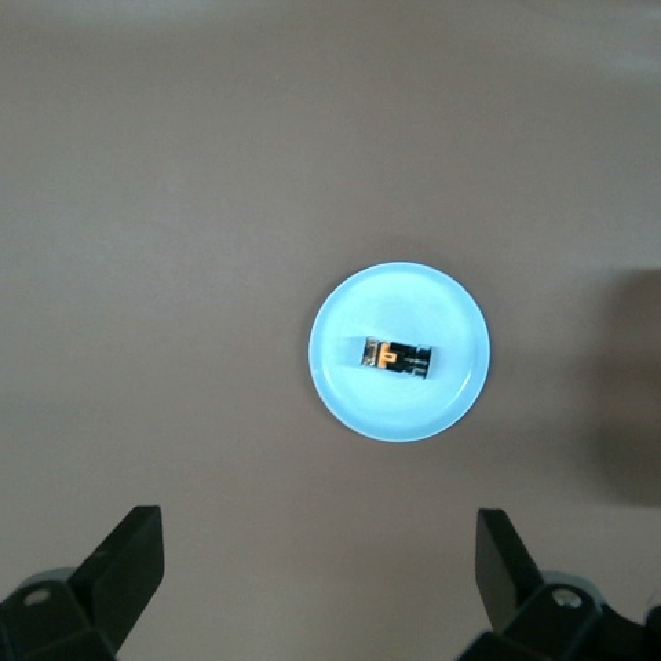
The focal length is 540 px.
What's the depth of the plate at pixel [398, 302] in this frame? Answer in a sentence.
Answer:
The camera sees the plate at pixel [398, 302] at a depth of 56.1 cm.
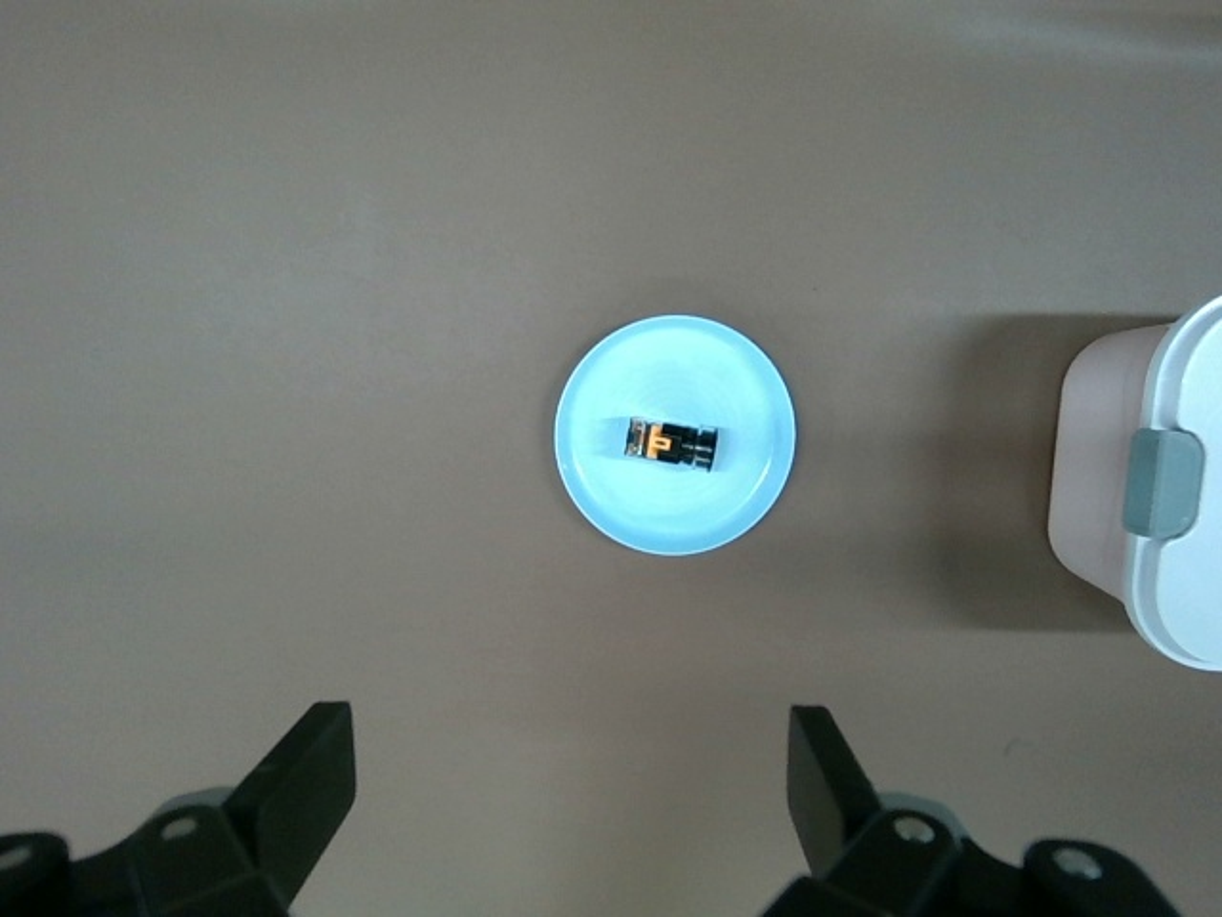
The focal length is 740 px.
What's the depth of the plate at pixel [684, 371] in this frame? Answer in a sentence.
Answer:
The camera sees the plate at pixel [684, 371] at a depth of 58.0 cm.
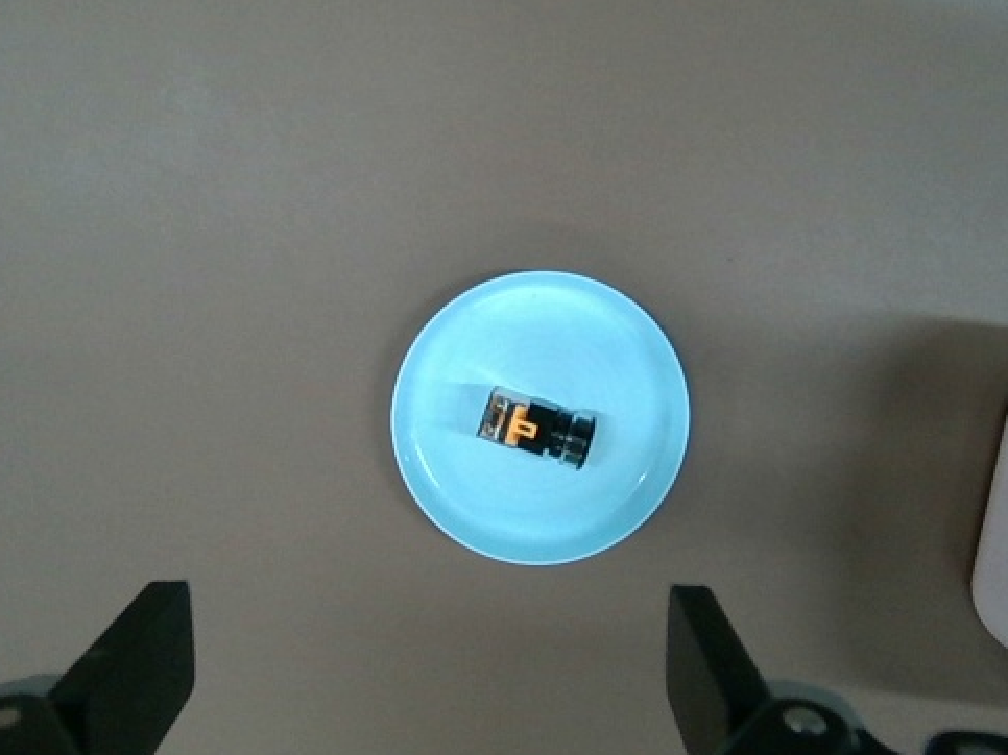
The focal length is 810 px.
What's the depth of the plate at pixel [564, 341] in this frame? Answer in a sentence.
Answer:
The camera sees the plate at pixel [564, 341] at a depth of 51.3 cm.
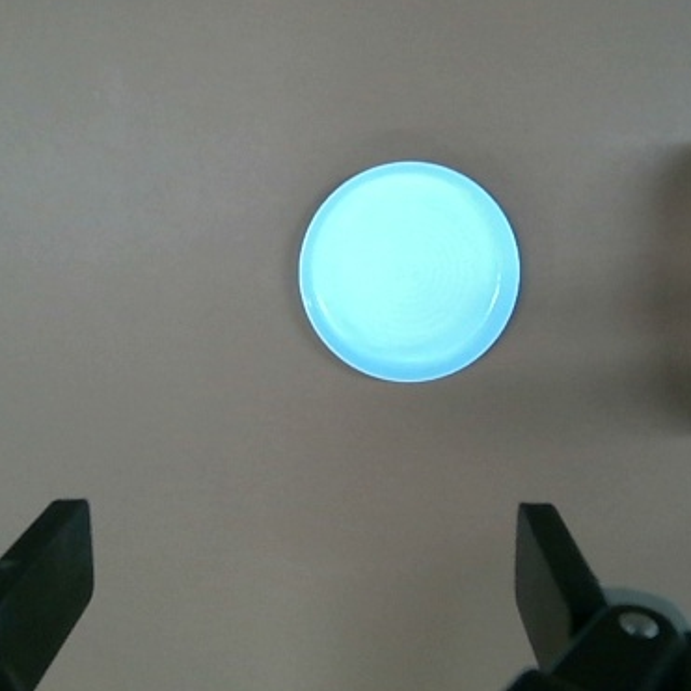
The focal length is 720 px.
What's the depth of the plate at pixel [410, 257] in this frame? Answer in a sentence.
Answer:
The camera sees the plate at pixel [410, 257] at a depth of 62.2 cm.
